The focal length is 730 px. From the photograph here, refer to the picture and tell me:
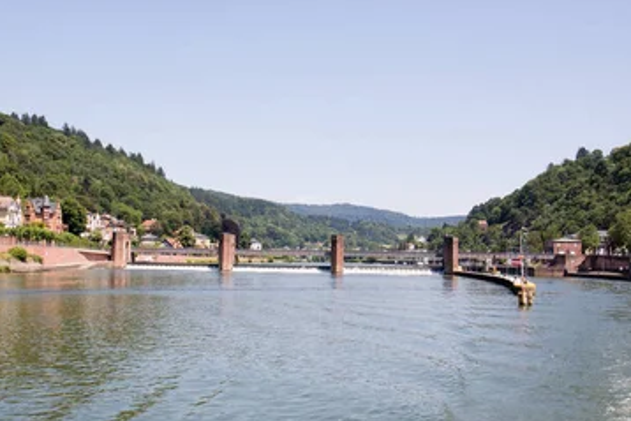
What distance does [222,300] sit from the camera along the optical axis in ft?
199

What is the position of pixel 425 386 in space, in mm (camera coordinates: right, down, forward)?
(3335, 5371, 22279)

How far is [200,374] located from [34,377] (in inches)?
199

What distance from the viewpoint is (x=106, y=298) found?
186 feet

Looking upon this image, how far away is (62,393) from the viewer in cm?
1938

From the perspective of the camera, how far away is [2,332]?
1286 inches

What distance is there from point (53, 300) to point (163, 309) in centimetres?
903

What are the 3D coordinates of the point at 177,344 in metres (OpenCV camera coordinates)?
(-5.92, 5.73, 30.87)

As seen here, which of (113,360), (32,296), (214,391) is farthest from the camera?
(32,296)

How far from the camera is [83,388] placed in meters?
20.2

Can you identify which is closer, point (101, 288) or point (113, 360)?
point (113, 360)

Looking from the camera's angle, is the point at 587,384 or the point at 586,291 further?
the point at 586,291

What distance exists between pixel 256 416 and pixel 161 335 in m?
17.3

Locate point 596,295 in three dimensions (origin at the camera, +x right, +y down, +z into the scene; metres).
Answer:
(27.20, 8.27, 72.17)

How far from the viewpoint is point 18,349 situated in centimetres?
2757

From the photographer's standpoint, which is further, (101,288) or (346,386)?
(101,288)

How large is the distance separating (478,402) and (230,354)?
1122cm

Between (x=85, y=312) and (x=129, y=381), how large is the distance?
939 inches

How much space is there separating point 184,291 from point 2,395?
5299 centimetres

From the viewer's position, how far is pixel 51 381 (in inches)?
832

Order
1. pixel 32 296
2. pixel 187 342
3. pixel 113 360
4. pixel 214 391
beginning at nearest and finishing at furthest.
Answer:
1. pixel 214 391
2. pixel 113 360
3. pixel 187 342
4. pixel 32 296

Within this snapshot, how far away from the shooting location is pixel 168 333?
34.7 meters

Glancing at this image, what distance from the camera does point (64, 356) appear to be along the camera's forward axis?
26.2m
